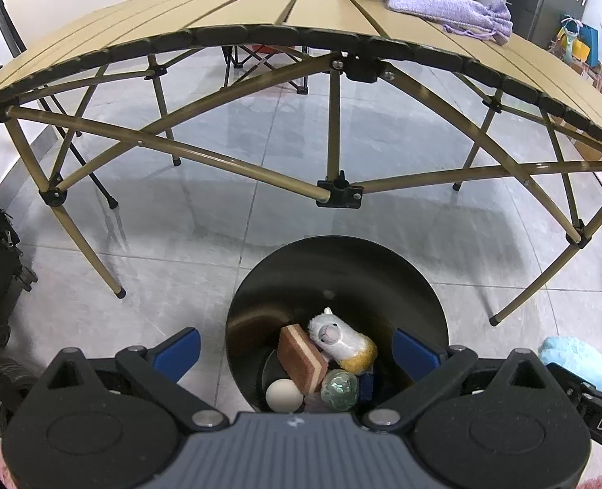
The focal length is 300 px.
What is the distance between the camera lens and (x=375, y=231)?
2.241ft

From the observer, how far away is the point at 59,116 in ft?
0.704

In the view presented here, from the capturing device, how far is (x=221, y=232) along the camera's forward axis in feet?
2.163

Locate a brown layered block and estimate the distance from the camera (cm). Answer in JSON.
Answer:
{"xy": [301, 364], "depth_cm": 42.0}

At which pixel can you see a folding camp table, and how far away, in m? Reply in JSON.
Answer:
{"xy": [299, 31], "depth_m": 0.130}

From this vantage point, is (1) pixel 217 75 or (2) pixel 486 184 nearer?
(2) pixel 486 184

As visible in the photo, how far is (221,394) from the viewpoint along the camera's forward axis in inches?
18.02

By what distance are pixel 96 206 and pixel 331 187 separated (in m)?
0.719

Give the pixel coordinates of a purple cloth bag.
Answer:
(451, 6)

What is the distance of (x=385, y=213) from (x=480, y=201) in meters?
0.336

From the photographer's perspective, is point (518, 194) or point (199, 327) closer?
point (199, 327)

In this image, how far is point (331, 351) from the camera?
405 millimetres

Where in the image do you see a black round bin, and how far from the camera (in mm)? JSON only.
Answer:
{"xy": [339, 277], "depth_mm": 381}

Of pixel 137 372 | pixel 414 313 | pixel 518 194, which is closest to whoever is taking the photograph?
pixel 137 372

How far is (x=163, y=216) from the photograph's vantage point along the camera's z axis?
2.237ft

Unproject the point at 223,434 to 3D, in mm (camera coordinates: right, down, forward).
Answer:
(-16, 39, 52)

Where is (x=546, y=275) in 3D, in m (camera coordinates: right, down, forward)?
(0.427, 0.048, 0.395)

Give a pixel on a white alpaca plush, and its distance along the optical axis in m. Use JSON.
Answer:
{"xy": [341, 341], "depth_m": 0.401}

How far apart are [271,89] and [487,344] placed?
3.668 feet

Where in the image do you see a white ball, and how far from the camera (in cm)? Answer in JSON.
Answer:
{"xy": [285, 393], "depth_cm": 43.1}

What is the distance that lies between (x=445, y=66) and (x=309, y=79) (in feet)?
3.906

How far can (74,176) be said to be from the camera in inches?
11.68

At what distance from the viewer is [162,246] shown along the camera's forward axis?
0.630 meters
